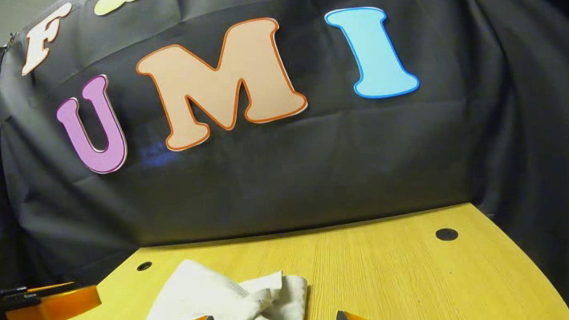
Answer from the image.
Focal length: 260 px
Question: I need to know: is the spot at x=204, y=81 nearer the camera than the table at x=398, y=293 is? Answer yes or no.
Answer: No.

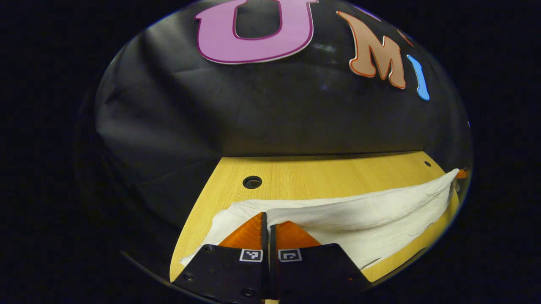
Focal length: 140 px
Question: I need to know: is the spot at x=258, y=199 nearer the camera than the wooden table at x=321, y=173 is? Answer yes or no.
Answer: Yes.

